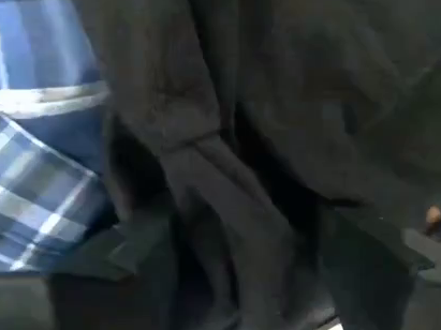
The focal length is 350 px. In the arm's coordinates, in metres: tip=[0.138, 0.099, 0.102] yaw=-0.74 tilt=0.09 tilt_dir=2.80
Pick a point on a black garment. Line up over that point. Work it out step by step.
Black garment: pixel (307, 75)
Going straight down, the gripper lands at: (252, 199)
Error right in the picture ≈ 0.013 m
Error up in the picture ≈ 0.039 m
Picture right, in the arm's axes = (cos(yaw), sin(yaw)) = (cos(-0.74), sin(-0.74)) = (0.738, -0.674)
Picture up, in the arm's axes = (-sin(yaw), cos(yaw)) = (0.674, 0.738)
Move = error right × picture right + error up × picture up = 0.013 × (0.738, -0.674) + 0.039 × (0.674, 0.738) = (0.036, 0.020) m
New position = tip + move = (0.138, 0.099) + (0.036, 0.020) = (0.174, 0.119) m
Length of the move = √(0.036² + 0.020²) = 0.041 m
Already lined up (within 0.02 m)? 0.041 ≥ 0.02, so no
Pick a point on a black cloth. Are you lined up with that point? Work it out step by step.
Black cloth: pixel (231, 194)
Going straight down, the gripper lands at: (252, 199)
Error right in the picture ≈ -0.006 m
Error up in the picture ≈ 0.012 m
Picture right, in the arm's axes = (cos(yaw), sin(yaw)) = (cos(-0.74), sin(-0.74)) = (0.738, -0.674)
Picture up, in the arm's axes = (-sin(yaw), cos(yaw)) = (0.674, 0.738)
Move = error right × picture right + error up × picture up = -0.006 × (0.738, -0.674) + 0.012 × (0.674, 0.738) = (0.004, 0.013) m
New position = tip + move = (0.138, 0.099) + (0.004, 0.013) = (0.142, 0.112) m
Length of the move = √(0.004² + 0.013²) = 0.014 m
Lined up (within 0.02 m)? 0.014 < 0.02, so yes
